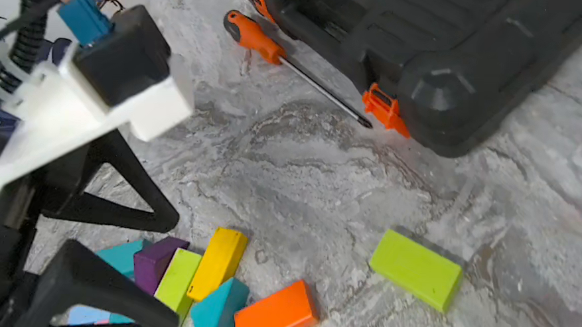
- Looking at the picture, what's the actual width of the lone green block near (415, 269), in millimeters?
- About 35 millimeters
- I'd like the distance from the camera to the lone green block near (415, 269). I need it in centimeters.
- About 31.6 centimeters
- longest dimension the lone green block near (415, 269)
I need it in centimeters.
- About 6.2 centimeters
